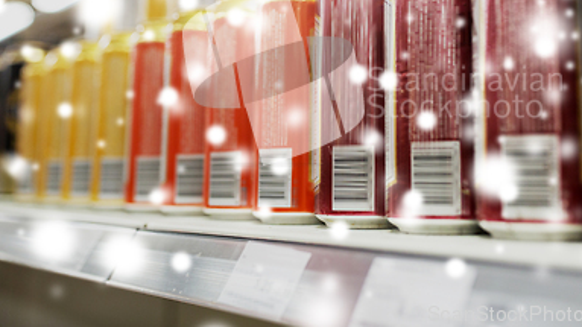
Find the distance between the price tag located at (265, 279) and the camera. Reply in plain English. Maybe 0.453 m.
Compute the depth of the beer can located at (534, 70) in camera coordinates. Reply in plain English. It's roughly 0.403 m from the lens.
